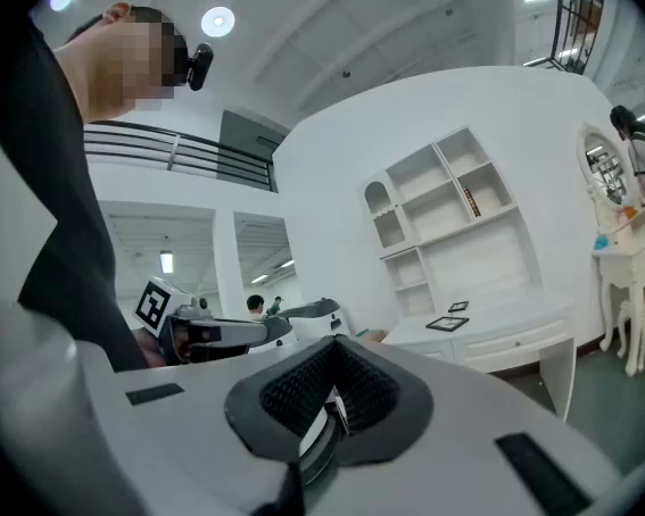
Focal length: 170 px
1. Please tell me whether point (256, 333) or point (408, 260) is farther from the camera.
Point (408, 260)
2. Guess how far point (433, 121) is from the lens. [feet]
3.6 feet
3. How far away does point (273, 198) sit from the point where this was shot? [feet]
8.5 feet
